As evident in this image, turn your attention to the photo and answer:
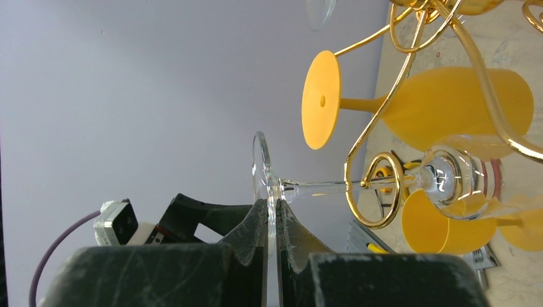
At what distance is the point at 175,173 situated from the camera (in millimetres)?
732

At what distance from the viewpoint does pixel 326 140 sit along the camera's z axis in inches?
8.15

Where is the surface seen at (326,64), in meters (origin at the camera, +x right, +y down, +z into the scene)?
(0.038, -0.070, 0.208)

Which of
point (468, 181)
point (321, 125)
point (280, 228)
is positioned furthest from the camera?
point (321, 125)

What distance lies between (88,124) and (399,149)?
2.467 feet

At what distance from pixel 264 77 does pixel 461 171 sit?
609mm

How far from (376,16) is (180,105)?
1.857ft

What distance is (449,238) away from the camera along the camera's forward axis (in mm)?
308

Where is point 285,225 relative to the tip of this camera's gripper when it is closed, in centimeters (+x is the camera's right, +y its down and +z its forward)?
(0.5, -0.1, -4.6)

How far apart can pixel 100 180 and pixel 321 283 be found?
0.812 metres

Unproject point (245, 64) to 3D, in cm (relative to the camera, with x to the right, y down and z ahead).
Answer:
(-7.9, -23.6, 70.4)

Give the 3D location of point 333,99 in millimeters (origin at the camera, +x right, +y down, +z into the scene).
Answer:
(41, -41, 198)

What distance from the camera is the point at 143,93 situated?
0.678m

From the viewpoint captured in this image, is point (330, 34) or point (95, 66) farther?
point (330, 34)

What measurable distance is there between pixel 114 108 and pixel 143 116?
67mm

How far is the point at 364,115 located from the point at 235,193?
0.423m

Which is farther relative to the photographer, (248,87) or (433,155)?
(248,87)

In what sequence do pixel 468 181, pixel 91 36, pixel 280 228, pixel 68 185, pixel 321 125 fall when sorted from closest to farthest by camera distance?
pixel 280 228
pixel 468 181
pixel 321 125
pixel 91 36
pixel 68 185

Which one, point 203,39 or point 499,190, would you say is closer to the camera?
point 499,190

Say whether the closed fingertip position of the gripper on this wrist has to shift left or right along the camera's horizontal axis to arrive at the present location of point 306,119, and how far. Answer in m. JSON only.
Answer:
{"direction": "right", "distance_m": 0.029}

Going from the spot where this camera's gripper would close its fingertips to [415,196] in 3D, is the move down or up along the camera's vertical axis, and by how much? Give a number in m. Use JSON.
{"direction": "down", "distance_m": 0.026}

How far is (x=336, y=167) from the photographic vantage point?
2.657ft

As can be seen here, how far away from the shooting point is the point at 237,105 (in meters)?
0.723

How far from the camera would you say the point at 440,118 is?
0.216 m

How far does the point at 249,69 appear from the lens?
2.324 ft

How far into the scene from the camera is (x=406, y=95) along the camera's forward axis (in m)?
0.220

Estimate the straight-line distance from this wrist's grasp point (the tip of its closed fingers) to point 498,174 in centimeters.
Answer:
14.0
